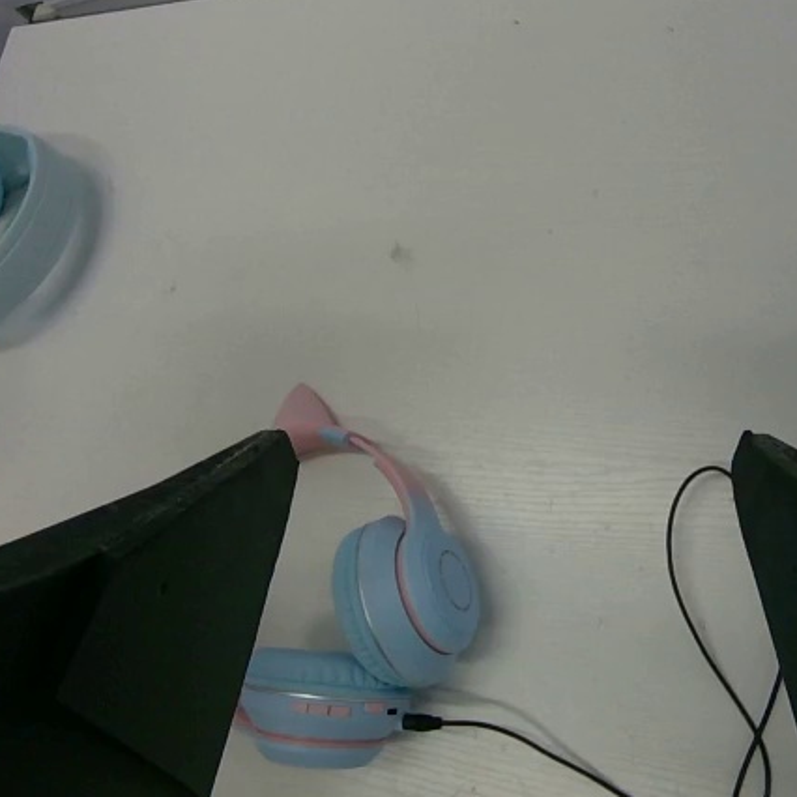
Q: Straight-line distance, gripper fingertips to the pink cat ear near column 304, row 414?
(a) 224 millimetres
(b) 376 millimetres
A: (b) 376 millimetres
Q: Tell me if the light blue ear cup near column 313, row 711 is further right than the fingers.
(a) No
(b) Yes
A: (a) No
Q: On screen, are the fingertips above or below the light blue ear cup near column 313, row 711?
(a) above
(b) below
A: (a) above
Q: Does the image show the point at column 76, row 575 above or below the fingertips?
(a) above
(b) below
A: (b) below
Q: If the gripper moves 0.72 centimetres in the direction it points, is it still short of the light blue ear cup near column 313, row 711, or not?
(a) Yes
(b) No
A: (a) Yes
